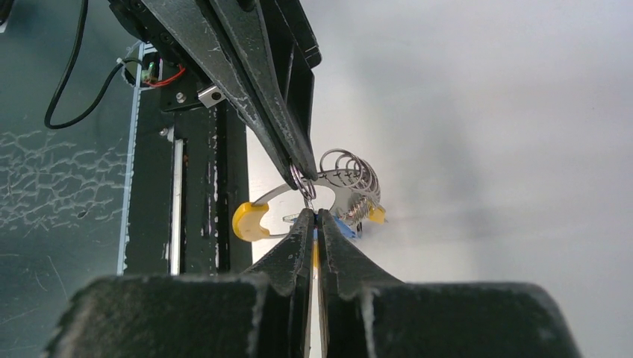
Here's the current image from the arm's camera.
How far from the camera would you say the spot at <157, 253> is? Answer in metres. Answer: Around 0.379 metres
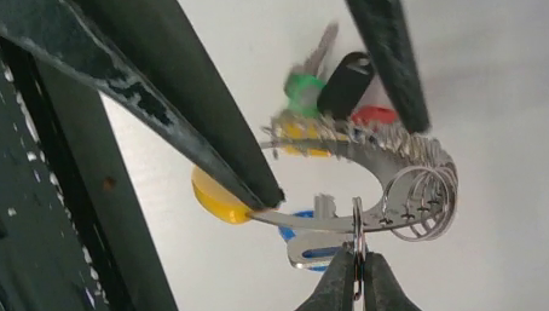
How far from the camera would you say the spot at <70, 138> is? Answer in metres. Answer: Around 0.341 metres
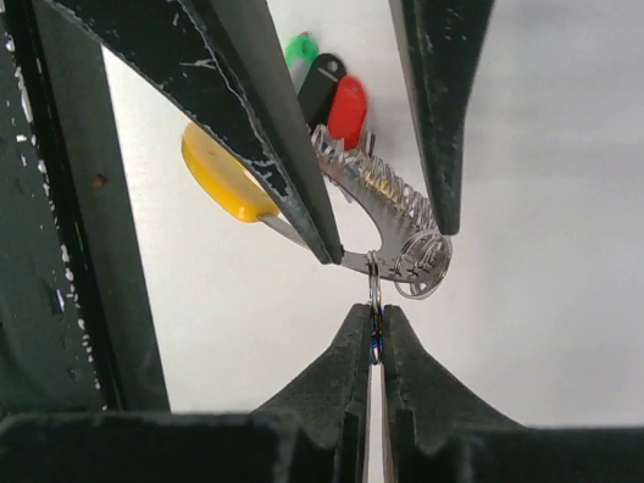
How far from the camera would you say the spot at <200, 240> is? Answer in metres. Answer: Around 0.334 metres
